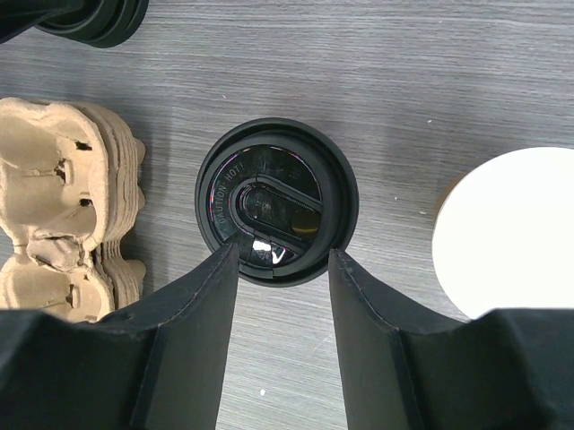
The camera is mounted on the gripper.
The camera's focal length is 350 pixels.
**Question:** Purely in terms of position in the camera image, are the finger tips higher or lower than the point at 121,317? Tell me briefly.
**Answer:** The finger tips are higher in the camera image.

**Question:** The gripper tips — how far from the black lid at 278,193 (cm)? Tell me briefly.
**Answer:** Distance from the claw tips to the black lid at 278,193 is estimated at 3.5 cm.

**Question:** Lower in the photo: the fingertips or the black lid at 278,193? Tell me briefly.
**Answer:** In the photo, the fingertips appear lower than the black lid at 278,193.

